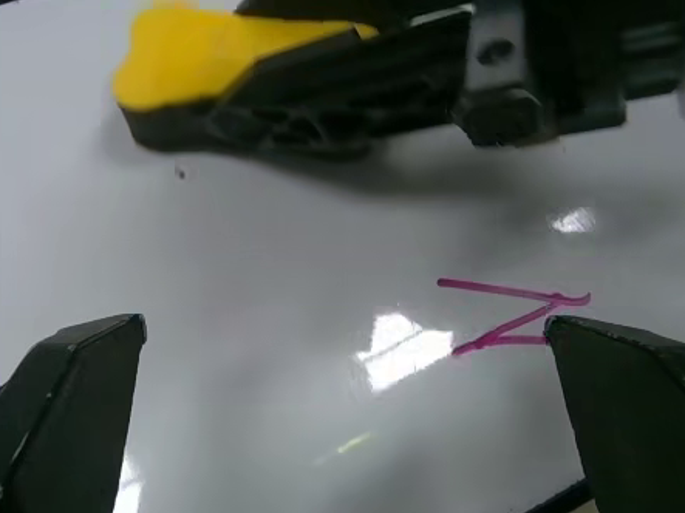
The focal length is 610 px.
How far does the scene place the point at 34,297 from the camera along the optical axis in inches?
5.40

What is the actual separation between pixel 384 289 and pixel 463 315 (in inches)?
0.80

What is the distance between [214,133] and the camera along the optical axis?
0.514 ft

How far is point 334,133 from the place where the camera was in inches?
5.65

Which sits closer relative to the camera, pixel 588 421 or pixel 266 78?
pixel 588 421

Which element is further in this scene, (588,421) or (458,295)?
(458,295)

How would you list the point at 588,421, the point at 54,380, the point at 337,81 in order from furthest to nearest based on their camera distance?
the point at 337,81 > the point at 588,421 > the point at 54,380

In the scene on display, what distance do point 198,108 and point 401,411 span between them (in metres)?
0.087

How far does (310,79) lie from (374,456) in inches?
3.38

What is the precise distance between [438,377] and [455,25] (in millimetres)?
77

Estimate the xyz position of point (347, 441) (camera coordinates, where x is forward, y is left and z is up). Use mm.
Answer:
(134, -1, -41)

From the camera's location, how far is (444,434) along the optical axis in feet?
0.448

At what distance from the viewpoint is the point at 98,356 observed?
0.257ft

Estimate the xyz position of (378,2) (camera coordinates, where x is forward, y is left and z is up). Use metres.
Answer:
(0.151, -0.008, 0.062)

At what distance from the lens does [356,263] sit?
0.507ft

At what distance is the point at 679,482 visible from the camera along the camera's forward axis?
0.237 feet

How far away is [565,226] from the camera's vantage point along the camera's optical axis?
16.2 cm

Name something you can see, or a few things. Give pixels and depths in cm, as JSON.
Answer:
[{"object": "thin red N-like drawing", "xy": [487, 339], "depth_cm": 14.9}]
